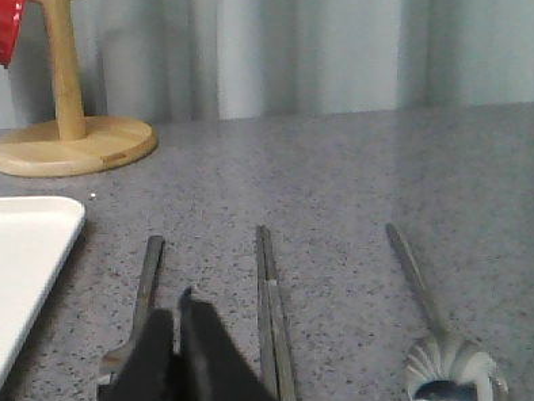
<question>Project the fingertip-to-oval-bowled silver spoon seen at x=452, y=371 vector onto the approach axis: how long is it (inches)? Tell me briefly.</question>
<answer>4.8 inches.</answer>
<question>alignment move for the oval-bowled silver spoon seen at x=452, y=371 (inches)? Reply in plain English.</question>
<answer>4.2 inches to the right and 3.7 inches down to line up with the oval-bowled silver spoon seen at x=452, y=371.</answer>
